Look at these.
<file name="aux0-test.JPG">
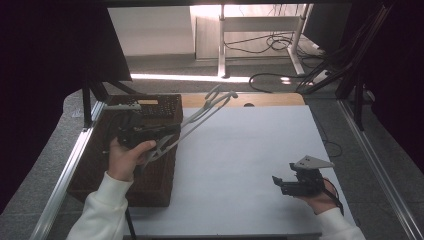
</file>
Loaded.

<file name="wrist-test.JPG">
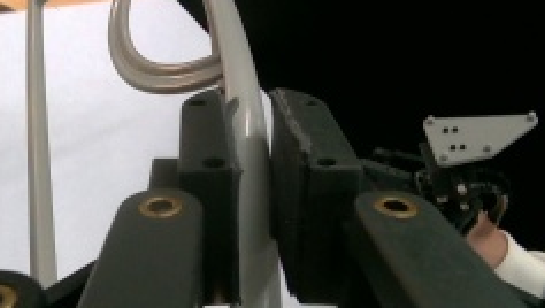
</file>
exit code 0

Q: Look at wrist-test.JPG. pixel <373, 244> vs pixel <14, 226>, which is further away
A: Pixel <14, 226>.
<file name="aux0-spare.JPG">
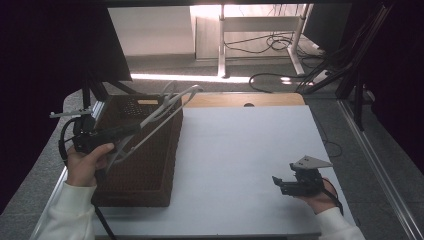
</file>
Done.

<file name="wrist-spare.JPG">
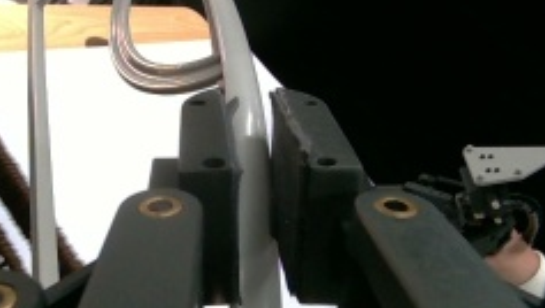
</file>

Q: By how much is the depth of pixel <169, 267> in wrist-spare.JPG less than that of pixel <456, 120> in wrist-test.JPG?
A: 13.6 inches.
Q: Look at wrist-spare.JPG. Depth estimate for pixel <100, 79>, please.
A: About 20.8 inches.
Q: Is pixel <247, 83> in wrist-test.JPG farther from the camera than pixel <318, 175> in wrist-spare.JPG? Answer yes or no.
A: Yes.
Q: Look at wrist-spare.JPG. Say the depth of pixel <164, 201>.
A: About 3.1 inches.
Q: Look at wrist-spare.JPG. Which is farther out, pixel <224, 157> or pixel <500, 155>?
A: Pixel <500, 155>.
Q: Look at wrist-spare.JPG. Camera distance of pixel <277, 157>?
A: About 4.2 inches.
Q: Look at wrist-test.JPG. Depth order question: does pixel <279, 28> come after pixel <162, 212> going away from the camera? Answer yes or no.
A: Yes.
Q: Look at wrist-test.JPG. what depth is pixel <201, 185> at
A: About 3.3 inches.
